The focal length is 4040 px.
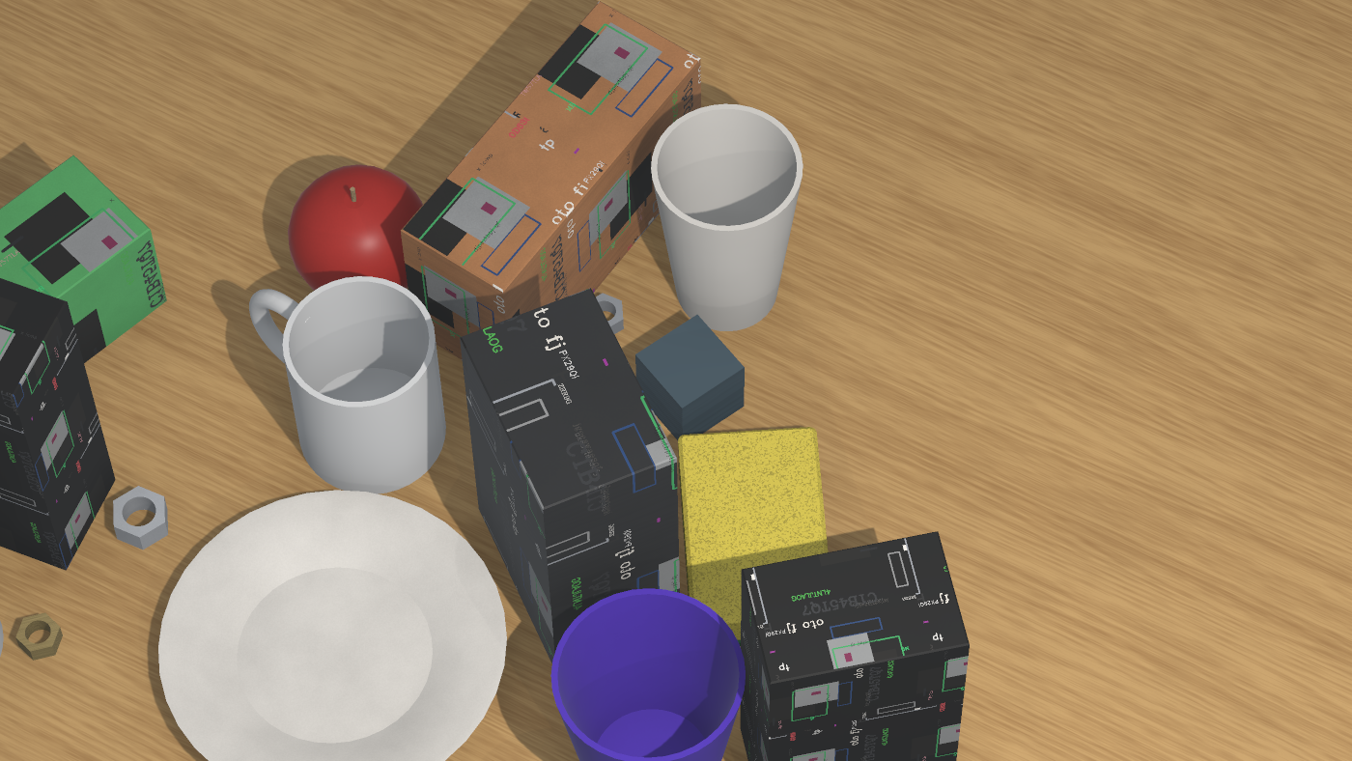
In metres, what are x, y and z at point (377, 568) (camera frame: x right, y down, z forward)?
(-0.149, 0.094, 2.017)

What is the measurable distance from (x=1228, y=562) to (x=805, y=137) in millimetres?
330

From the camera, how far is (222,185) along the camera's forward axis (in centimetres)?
213.9

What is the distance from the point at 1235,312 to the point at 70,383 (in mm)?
602

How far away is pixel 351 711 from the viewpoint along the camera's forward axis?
1978mm

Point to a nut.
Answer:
(134,504)

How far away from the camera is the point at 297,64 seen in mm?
2178

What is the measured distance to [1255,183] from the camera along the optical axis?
6.997 ft

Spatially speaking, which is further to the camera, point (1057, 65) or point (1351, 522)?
point (1057, 65)

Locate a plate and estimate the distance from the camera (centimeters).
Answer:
(332, 634), 200.0 centimeters

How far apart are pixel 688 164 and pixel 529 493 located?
10.02 inches

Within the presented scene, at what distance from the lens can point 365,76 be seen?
2.173 m

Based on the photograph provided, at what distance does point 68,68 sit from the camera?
217.8cm

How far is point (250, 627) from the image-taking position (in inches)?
78.83

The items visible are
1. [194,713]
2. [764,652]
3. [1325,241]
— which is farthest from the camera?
[1325,241]

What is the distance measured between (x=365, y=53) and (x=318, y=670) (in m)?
0.372

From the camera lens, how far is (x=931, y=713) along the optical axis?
6.114 ft

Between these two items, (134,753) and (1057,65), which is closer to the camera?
(134,753)

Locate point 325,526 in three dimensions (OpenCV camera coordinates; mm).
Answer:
(-175, 73, 2021)
